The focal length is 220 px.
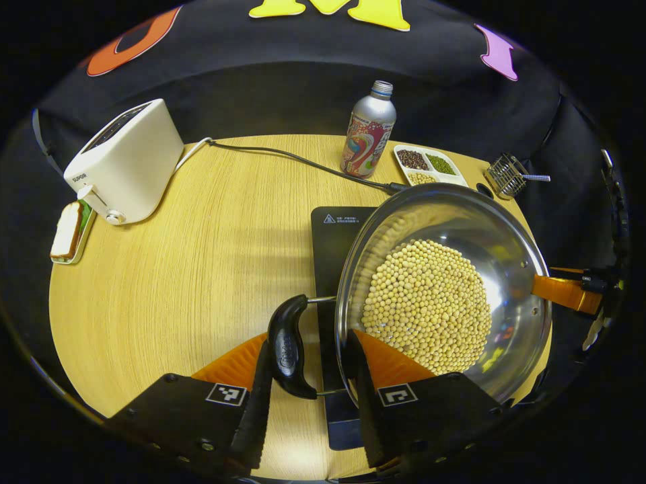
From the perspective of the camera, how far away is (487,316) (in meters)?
0.179

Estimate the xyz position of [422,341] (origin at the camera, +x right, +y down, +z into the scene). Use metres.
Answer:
(0.094, 0.105, 0.166)

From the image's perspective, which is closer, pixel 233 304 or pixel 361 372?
pixel 361 372

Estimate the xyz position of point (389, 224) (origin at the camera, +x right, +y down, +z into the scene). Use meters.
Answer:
(0.056, -0.017, 0.175)

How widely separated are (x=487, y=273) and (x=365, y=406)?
0.229m

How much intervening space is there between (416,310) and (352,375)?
0.341 feet

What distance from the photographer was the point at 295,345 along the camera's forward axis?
114 mm

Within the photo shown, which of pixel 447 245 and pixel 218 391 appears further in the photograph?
pixel 447 245

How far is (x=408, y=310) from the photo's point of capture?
0.181 metres

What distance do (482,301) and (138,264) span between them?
0.414 meters

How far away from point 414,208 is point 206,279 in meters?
0.225

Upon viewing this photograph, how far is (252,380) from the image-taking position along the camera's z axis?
80 millimetres

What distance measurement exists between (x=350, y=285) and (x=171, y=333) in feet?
0.656

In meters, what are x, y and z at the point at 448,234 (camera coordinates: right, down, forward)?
(0.141, -0.010, 0.213)

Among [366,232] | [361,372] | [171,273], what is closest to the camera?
[361,372]

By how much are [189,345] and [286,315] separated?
0.472 feet

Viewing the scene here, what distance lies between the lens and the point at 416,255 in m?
0.207

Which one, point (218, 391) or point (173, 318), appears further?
point (173, 318)

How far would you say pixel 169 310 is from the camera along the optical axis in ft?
0.589

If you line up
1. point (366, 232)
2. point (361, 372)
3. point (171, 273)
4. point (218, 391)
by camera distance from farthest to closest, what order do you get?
1. point (171, 273)
2. point (366, 232)
3. point (361, 372)
4. point (218, 391)

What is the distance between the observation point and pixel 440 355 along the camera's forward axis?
0.522ft

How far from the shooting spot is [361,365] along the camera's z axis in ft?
0.320

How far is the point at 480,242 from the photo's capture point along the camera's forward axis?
0.205 meters
